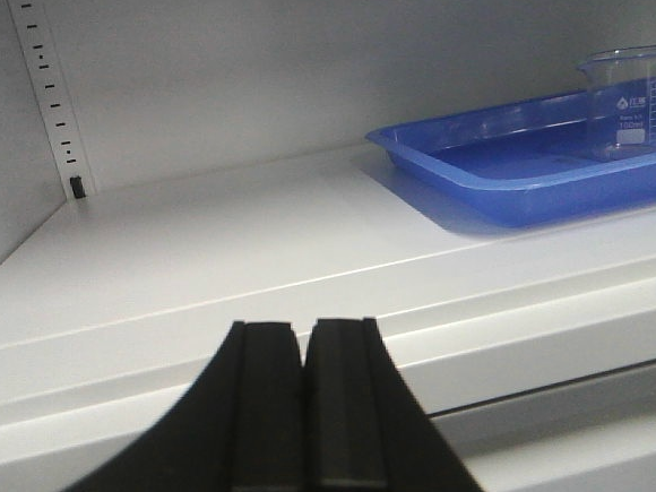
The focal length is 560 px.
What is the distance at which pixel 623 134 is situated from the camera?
1.299 ft

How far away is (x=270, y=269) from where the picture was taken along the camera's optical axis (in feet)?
1.038

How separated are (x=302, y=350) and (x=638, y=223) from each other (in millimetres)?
192

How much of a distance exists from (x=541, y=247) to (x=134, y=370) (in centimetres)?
20.2

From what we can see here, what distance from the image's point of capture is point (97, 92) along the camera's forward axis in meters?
0.561

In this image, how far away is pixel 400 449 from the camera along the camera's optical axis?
7.7 centimetres

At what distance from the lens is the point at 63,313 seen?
0.978 ft

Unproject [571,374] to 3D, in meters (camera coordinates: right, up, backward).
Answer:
(0.099, -0.052, -0.236)

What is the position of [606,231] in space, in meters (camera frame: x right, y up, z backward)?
(0.142, 0.008, -0.293)

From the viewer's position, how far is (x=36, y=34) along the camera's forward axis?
0.534 metres

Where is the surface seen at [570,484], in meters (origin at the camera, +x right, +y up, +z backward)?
(0.103, -0.101, -0.249)

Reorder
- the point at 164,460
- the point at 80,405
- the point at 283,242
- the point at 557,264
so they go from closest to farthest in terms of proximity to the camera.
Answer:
the point at 164,460
the point at 80,405
the point at 557,264
the point at 283,242

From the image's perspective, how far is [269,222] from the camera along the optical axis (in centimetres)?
40.2

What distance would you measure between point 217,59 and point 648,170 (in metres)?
0.427

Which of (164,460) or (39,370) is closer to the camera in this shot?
(164,460)

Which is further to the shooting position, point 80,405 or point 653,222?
point 653,222

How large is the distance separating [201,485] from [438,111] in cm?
62.1

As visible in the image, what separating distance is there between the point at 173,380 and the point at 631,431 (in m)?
0.197

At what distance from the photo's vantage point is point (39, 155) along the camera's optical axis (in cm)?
52.5

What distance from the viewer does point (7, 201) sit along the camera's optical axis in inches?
17.24

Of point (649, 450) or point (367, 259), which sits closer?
point (649, 450)

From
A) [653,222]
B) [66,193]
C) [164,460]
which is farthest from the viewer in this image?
[66,193]

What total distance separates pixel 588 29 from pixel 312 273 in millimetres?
537
